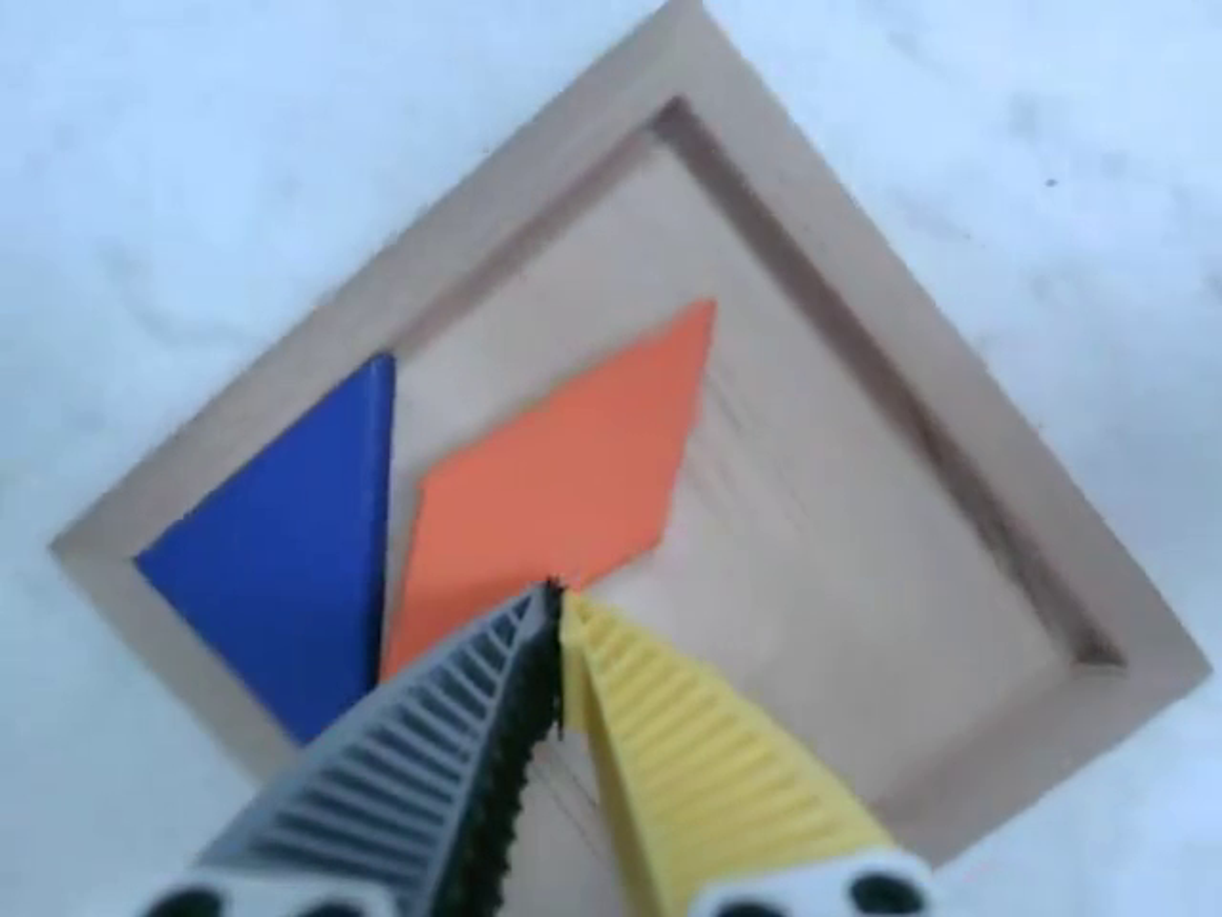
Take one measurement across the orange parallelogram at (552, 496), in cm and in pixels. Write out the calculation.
Physical span ≈ 2.8 cm
Edge pixels: (507, 421), (601, 575)
Span in the image = √((601 - 507)² + (575 - 421)²) = 180 px
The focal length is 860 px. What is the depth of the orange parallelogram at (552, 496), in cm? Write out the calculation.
Depth = focal length × physical span / span in the image = 860 × 2.8 / 180 = 13.4 cm
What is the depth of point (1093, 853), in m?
0.139
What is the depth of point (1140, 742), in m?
0.136
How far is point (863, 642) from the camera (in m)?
0.135
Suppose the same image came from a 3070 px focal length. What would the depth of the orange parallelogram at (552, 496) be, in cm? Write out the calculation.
Depth = focal length × physical span / span in the image = 3070 × 2.8 / 180 = 47.8 cm
